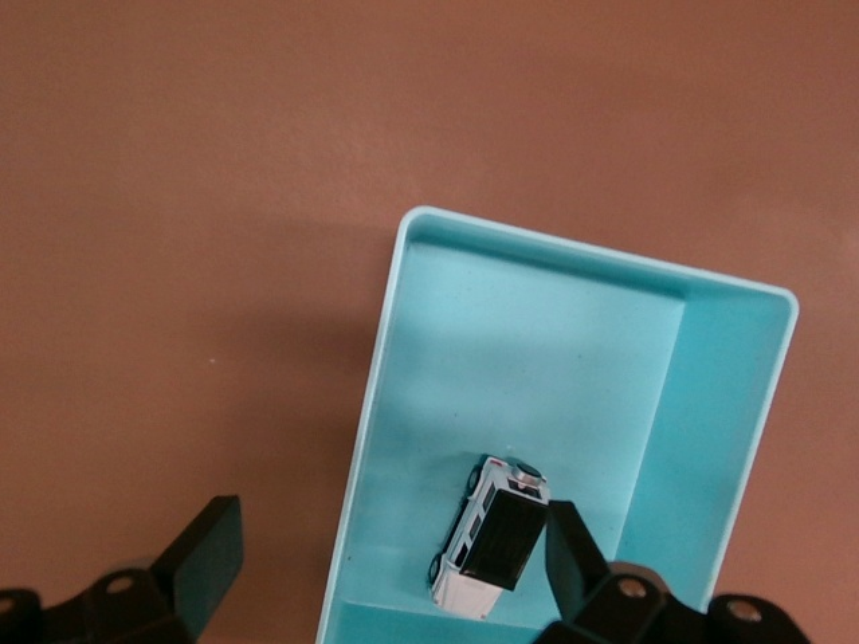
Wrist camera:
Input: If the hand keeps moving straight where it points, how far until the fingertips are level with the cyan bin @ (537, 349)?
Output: 23.3 centimetres
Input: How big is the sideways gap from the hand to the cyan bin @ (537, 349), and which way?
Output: 9.2 centimetres right
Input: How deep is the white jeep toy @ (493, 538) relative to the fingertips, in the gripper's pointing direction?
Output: 18.1 centimetres
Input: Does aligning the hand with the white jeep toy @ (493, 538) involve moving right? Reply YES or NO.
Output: YES
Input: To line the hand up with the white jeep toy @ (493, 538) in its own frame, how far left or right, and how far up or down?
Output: 5.4 centimetres right, 11.0 centimetres down
